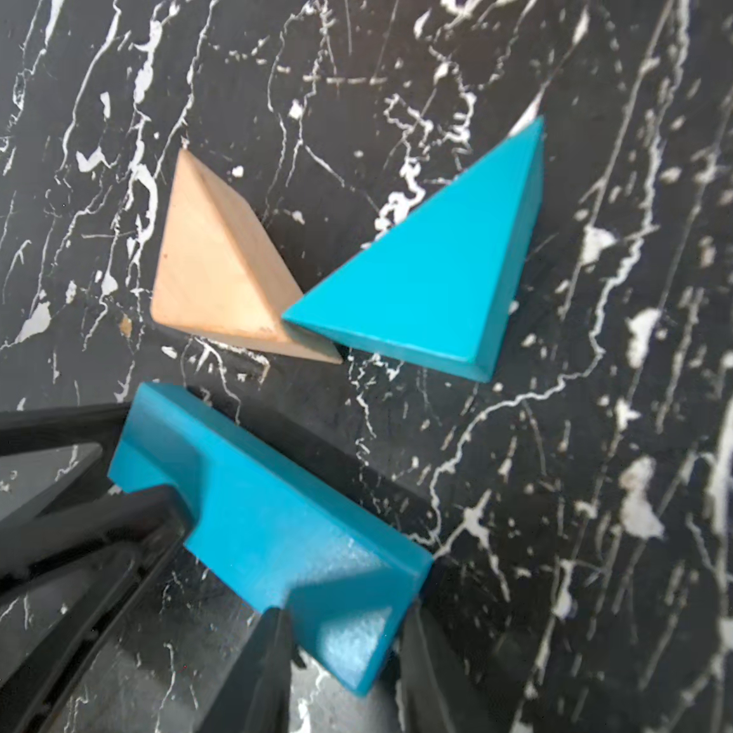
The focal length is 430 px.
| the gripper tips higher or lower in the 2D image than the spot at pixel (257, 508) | lower |
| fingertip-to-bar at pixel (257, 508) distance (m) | 0.03 |
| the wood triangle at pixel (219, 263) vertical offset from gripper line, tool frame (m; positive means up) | 0.07 |
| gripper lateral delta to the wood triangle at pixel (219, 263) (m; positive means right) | -0.03 |
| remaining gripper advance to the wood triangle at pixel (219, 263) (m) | 0.03 |
